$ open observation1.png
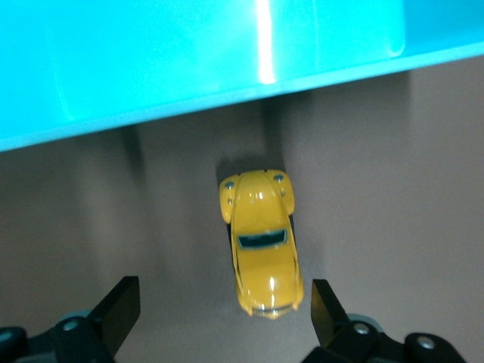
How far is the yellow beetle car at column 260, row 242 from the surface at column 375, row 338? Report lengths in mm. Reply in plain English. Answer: The segment joining the yellow beetle car at column 260, row 242 and the surface at column 375, row 338 has a length of 89 mm.
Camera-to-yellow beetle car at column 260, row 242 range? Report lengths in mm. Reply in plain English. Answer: The camera depth at the yellow beetle car at column 260, row 242 is 179 mm.
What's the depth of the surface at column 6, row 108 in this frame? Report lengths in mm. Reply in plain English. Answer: The image puts the surface at column 6, row 108 at a depth of 188 mm.
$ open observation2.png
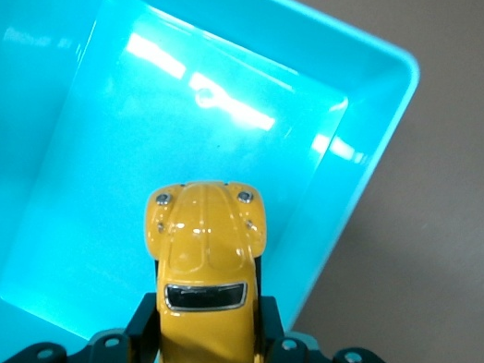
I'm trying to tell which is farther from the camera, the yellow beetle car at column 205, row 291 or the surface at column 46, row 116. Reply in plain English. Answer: For the yellow beetle car at column 205, row 291 versus the surface at column 46, row 116, the deeper object is the surface at column 46, row 116.
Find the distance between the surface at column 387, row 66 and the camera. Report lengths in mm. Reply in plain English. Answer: In this image, the depth of the surface at column 387, row 66 is roughly 205 mm.
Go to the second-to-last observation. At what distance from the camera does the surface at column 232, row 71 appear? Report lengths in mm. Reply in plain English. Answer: The camera's distance to the surface at column 232, row 71 comes out to 186 mm.
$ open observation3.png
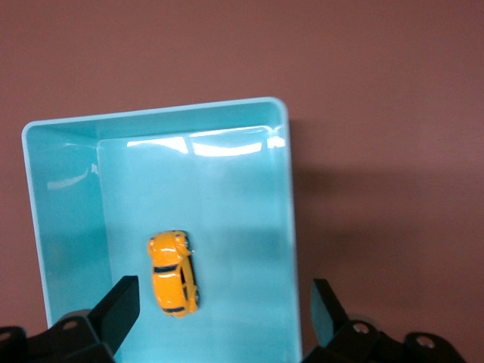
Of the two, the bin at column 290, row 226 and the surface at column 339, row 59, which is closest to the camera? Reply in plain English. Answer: Between the bin at column 290, row 226 and the surface at column 339, row 59, the one more in the foreground is the bin at column 290, row 226.
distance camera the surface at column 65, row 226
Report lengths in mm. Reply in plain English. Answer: The surface at column 65, row 226 has a depth from the camera of 309 mm.
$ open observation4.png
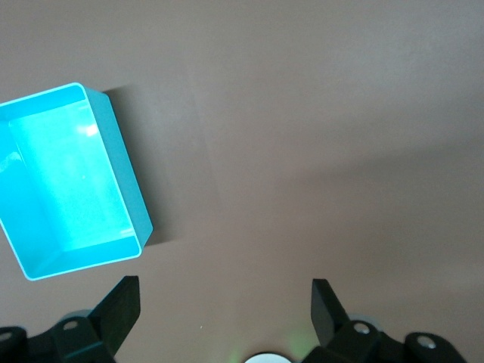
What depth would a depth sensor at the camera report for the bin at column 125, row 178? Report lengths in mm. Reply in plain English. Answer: The camera sees the bin at column 125, row 178 at a depth of 559 mm.
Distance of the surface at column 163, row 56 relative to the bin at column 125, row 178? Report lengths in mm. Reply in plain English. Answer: The direct distance between the bin at column 125, row 178 and the surface at column 163, row 56 works out to 246 mm.
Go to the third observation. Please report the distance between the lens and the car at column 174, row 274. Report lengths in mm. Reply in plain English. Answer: The estimated depth of the car at column 174, row 274 from the camera is 334 mm.
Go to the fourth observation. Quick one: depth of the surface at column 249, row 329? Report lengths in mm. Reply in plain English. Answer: The surface at column 249, row 329 has a depth from the camera of 694 mm.
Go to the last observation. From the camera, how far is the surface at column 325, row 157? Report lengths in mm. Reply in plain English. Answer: The camera depth at the surface at column 325, row 157 is 598 mm.
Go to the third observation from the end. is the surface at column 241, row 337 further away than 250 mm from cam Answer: No
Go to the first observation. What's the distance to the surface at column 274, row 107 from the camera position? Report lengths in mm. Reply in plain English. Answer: The z-distance from the camera to the surface at column 274, row 107 is 193 mm.
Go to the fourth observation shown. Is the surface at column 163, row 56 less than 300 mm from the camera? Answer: No
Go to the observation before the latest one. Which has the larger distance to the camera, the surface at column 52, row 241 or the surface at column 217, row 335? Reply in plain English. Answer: Depth comparison of the surface at column 52, row 241 and the surface at column 217, row 335: the farther is the surface at column 217, row 335.
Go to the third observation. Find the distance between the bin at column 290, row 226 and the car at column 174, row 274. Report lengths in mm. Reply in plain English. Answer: Straight-line distance, the bin at column 290, row 226 to the car at column 174, row 274: 147 mm.
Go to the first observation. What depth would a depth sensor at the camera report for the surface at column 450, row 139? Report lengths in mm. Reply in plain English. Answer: The camera sees the surface at column 450, row 139 at a depth of 199 mm.
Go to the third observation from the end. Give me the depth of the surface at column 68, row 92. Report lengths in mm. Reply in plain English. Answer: The distance between the lens and the surface at column 68, row 92 is 298 mm.
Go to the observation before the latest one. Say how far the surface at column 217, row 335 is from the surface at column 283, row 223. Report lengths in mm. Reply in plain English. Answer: The direct distance between the surface at column 217, row 335 and the surface at column 283, row 223 works out to 171 mm.
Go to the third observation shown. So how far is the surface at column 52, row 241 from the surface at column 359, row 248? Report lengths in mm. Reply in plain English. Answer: In the real scene, the surface at column 52, row 241 and the surface at column 359, row 248 are separated by 337 mm, point to point.
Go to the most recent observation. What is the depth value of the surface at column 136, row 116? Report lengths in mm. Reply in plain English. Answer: In camera coordinates, the surface at column 136, row 116 has a depth of 588 mm.
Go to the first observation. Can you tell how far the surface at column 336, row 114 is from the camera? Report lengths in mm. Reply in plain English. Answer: The image puts the surface at column 336, row 114 at a depth of 194 mm.
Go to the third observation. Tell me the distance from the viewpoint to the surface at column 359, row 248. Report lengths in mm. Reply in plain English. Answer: From the look of it, the surface at column 359, row 248 is 354 mm from the camera.
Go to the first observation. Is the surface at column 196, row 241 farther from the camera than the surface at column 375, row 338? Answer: Yes
